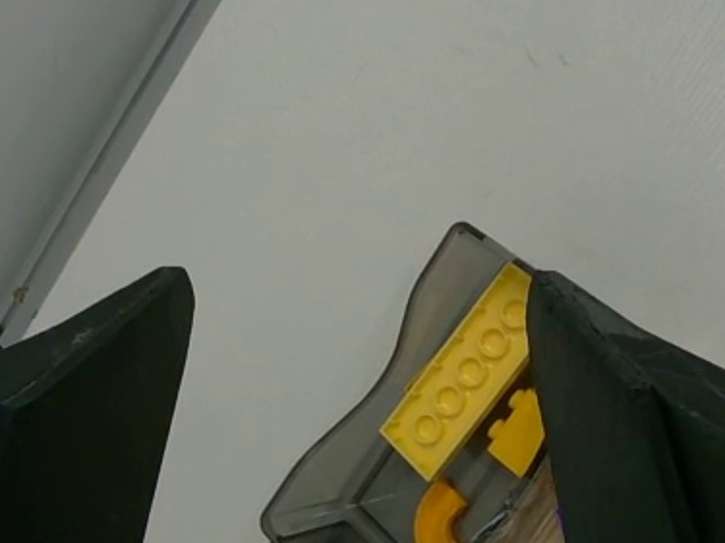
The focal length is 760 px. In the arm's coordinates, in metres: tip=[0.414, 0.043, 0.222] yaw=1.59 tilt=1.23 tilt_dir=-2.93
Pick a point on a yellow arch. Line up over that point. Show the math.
Yellow arch: at (437, 522)
Spot straight below the gripper: (607, 365)
Offset right in the image ~ -0.080 m
Offset up in the image ~ -0.066 m
Image right, in the arm's axes = (cos(yaw), sin(yaw)) = (cos(1.59), sin(1.59)) = (-0.019, 1.000)
Image up, in the arm's axes = (-sin(yaw), cos(yaw)) = (-1.000, -0.019)
Move = offset right * image right + offset up * image up = -0.080 * (-0.019, 1.000) + (-0.066) * (-1.000, -0.019) = (0.068, -0.079) m
Target = tip + move = (0.414, 0.043) + (0.068, -0.079) = (0.482, -0.036) m
Length of the move = sqrt(0.068**2 + (-0.079)**2) = 0.104 m
Lined up already (within 0.02 m)? 0.104 >= 0.02, so no
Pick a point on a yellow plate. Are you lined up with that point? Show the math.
Yellow plate: at (464, 370)
Spot straight below the gripper: (607, 365)
Offset right in the image ~ -0.054 m
Offset up in the image ~ -0.001 m
Image right, in the arm's axes = (cos(yaw), sin(yaw)) = (cos(1.59), sin(1.59)) = (-0.019, 1.000)
Image up, in the arm's axes = (-sin(yaw), cos(yaw)) = (-1.000, -0.019)
Move = offset right * image right + offset up * image up = -0.054 * (-0.019, 1.000) + (-0.001) * (-1.000, -0.019) = (0.002, -0.054) m
Target = tip + move = (0.414, 0.043) + (0.002, -0.054) = (0.416, -0.011) m
Length of the move = sqrt(0.002**2 + (-0.054)**2) = 0.054 m
Lined up (within 0.02 m)? 0.054 >= 0.02, so no
